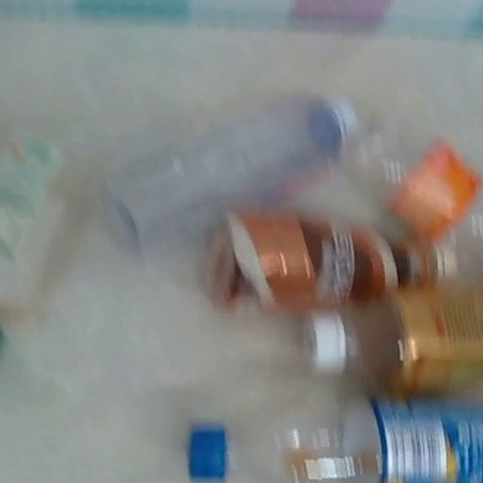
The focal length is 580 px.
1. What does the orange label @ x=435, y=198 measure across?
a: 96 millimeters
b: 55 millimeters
b
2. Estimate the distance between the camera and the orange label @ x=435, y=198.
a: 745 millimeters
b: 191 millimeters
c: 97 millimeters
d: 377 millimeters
d
